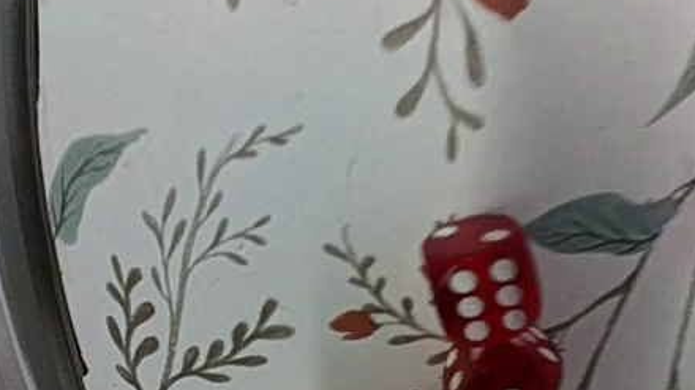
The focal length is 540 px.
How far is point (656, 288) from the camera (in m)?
0.10
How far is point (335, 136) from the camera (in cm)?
8.2
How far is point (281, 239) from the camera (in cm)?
8.8
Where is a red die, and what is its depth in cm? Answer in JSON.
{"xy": [479, 261], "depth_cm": 7.7}
